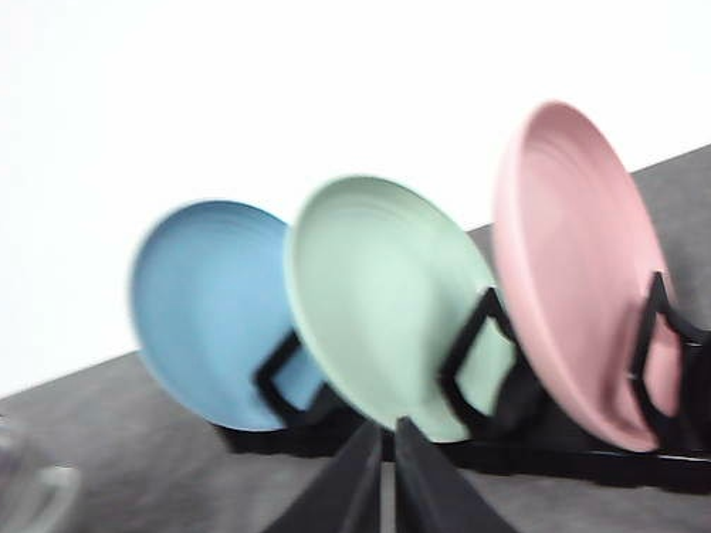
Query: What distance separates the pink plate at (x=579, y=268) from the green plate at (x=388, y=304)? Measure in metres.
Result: 0.138 m
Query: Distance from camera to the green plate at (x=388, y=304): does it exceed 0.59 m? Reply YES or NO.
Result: NO
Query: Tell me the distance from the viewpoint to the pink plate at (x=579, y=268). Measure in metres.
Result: 0.399 m
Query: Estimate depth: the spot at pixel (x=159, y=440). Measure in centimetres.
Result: 62.1 cm
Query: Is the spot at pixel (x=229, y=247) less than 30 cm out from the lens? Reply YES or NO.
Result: NO
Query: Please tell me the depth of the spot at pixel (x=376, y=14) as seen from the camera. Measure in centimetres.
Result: 68.2 cm
